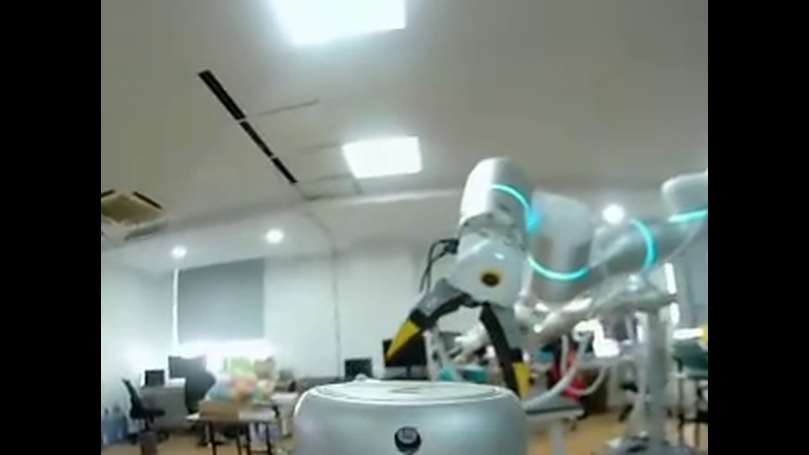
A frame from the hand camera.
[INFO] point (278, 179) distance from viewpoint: 3.62 m
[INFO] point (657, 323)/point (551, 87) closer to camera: point (657, 323)
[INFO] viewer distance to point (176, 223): 4.15 m
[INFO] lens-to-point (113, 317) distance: 4.29 m
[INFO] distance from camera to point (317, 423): 0.07 m
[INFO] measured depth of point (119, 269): 4.56 m
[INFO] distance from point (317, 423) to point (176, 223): 4.82 m
